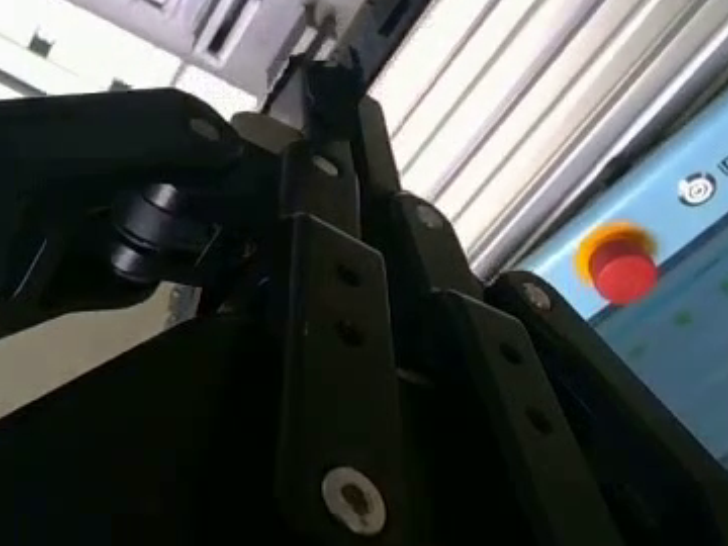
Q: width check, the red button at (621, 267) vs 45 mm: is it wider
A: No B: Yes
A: A
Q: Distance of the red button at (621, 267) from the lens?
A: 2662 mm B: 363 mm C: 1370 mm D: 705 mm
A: B
